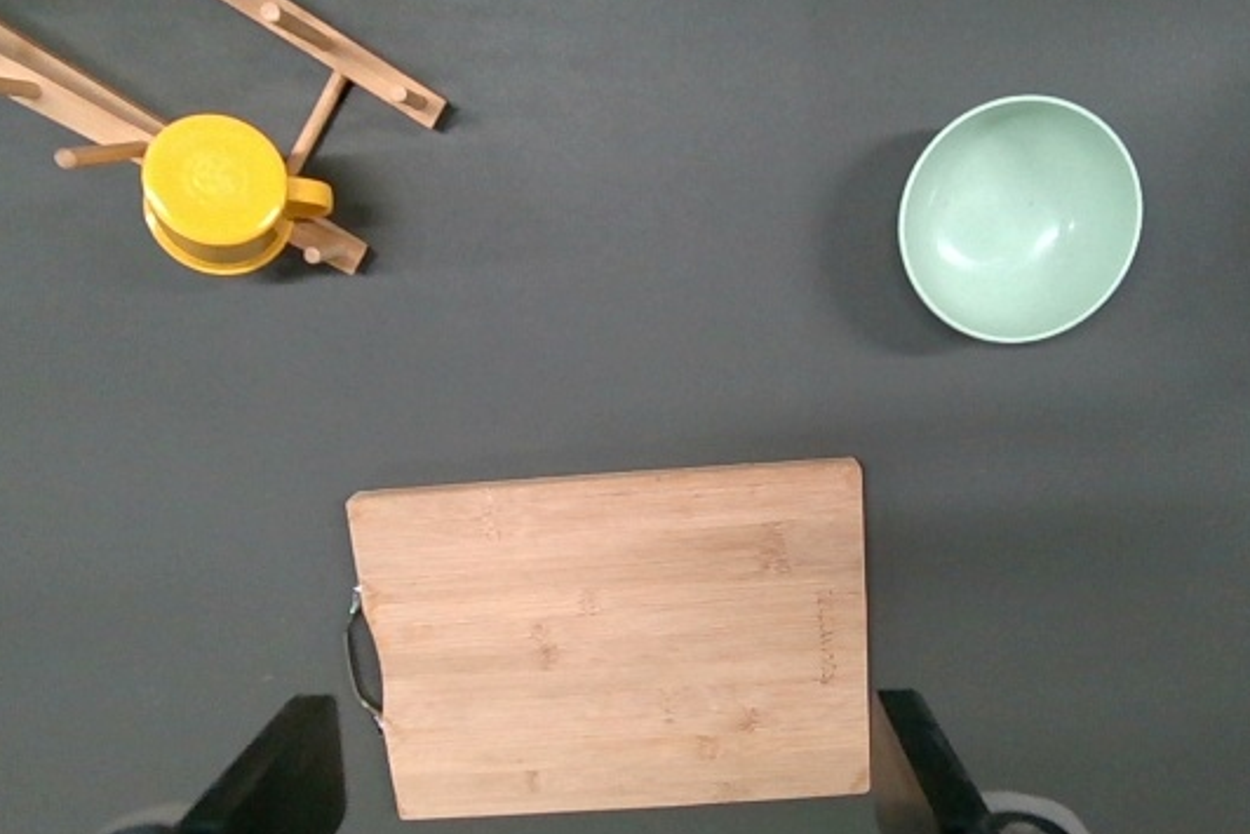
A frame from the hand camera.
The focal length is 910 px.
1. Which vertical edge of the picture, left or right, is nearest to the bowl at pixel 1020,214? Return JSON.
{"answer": "right"}
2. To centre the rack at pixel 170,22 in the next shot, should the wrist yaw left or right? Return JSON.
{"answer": "left"}
